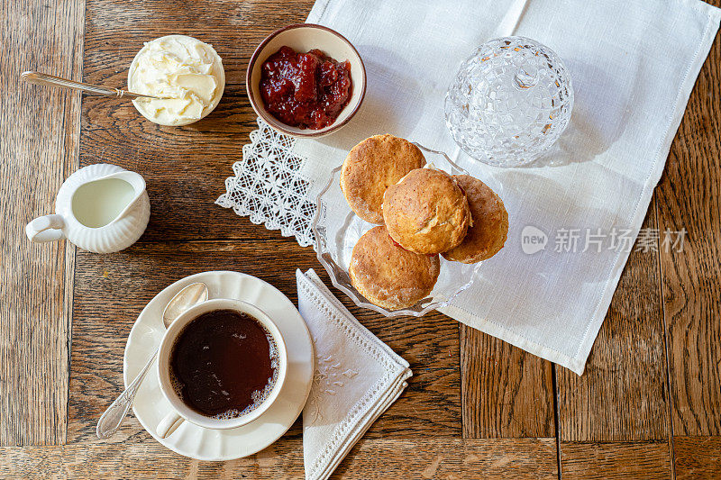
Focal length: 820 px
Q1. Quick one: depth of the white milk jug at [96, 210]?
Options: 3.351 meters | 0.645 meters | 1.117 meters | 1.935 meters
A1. 0.645 meters

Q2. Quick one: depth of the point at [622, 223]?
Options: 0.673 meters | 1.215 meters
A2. 0.673 meters

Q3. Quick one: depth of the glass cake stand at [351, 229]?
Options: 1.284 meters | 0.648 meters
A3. 0.648 meters

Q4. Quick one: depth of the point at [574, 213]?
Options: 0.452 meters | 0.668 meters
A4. 0.668 meters

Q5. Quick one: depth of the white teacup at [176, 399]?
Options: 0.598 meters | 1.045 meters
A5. 0.598 meters

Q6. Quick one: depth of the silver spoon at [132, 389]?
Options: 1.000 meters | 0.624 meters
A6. 0.624 meters

